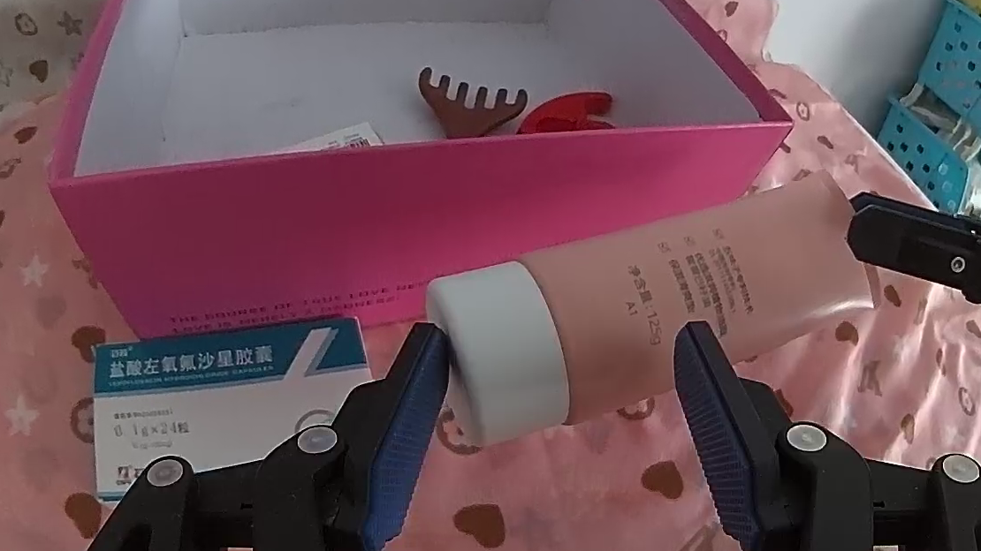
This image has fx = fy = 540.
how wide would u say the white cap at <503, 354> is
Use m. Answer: 0.024 m
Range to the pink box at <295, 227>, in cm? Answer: 15.6 cm
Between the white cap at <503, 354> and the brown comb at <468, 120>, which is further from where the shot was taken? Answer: the brown comb
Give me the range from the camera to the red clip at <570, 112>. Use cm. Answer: 33.4 cm
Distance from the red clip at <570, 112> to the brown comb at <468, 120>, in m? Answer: 0.065 m
